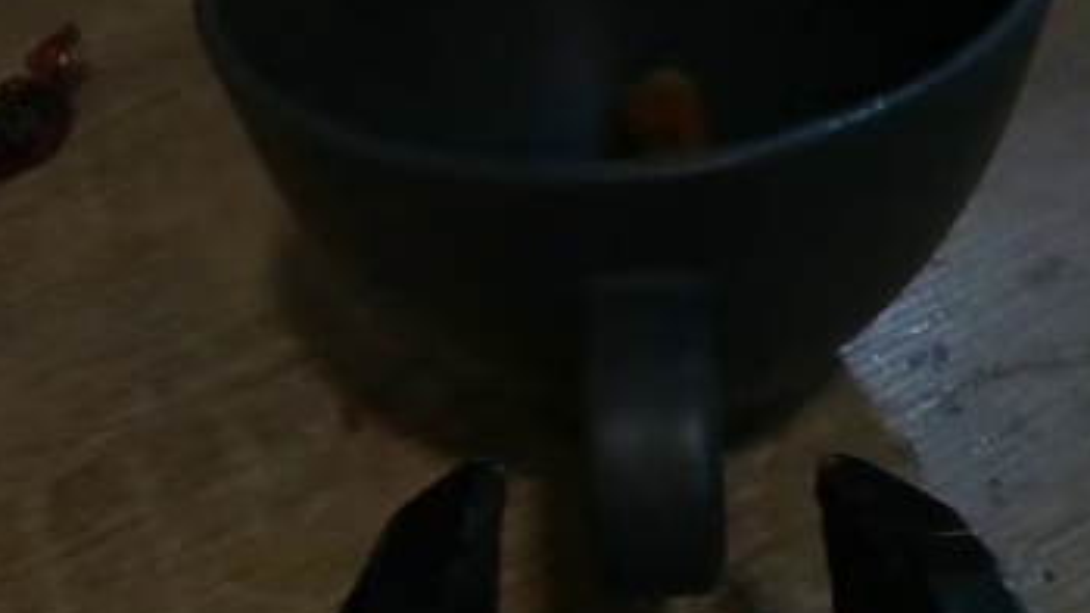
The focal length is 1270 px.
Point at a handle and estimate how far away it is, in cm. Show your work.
Location: (649, 452)
Opposite edges: (654, 275), (654, 595)
Size in the image = 595 - 275 = 320 px
Physical size ~ 2.9 cm
Distance = focal length * physical size / size in the image = 1270 * 2.9 / 320 = 11.5 cm
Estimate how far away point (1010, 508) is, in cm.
15.9
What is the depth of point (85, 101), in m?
0.26
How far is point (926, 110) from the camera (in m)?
0.11
